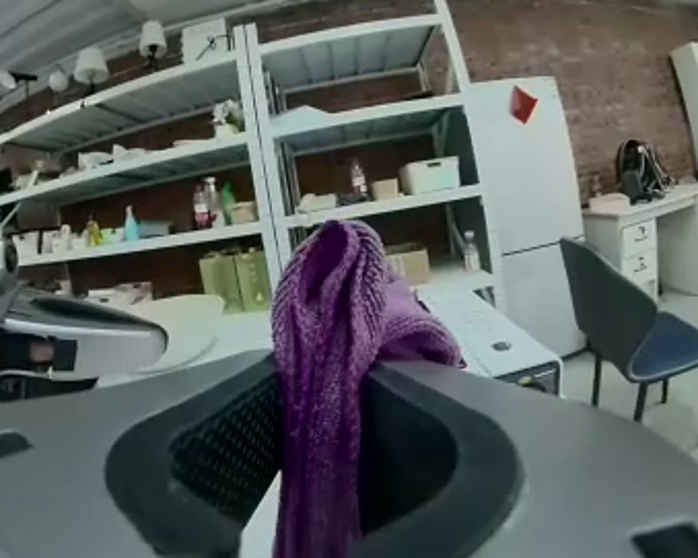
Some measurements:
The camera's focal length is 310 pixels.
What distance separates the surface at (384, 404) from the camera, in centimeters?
9.4 centimeters

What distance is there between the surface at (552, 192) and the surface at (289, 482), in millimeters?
1731 millimeters

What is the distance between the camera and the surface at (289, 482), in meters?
0.105 meters

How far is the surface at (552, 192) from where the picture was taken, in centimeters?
140.0 centimeters

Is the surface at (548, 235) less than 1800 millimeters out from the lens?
Yes

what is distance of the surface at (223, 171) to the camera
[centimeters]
187.9 centimeters

